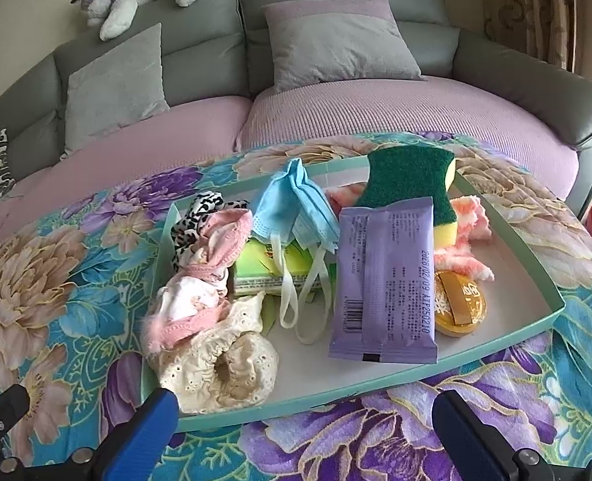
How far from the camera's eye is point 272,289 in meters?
0.200

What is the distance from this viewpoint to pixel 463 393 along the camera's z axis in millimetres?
152

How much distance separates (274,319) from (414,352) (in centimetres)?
10.3

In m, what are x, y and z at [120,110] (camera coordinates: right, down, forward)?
(-0.522, -0.424, 0.766)

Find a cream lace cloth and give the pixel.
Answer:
(223, 373)

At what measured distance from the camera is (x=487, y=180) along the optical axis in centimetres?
31.0

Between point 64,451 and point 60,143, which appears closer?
point 64,451

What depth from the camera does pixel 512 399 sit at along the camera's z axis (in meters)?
0.141

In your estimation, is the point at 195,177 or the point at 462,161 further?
the point at 195,177

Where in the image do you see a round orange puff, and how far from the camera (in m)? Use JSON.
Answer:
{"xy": [461, 306], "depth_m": 0.176}

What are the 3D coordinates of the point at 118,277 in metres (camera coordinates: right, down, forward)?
(-0.186, 0.031, 0.282)

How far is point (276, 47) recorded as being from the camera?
755 mm

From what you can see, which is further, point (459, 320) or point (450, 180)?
point (450, 180)

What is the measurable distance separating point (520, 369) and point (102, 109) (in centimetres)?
109.1

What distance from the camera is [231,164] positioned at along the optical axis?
0.421m

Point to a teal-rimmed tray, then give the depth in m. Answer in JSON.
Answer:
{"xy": [487, 348], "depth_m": 0.149}

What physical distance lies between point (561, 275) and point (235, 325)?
0.261 meters

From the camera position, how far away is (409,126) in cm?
49.2

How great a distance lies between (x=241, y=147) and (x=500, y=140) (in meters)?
0.509

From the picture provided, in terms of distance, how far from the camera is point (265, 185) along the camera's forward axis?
9.13 inches
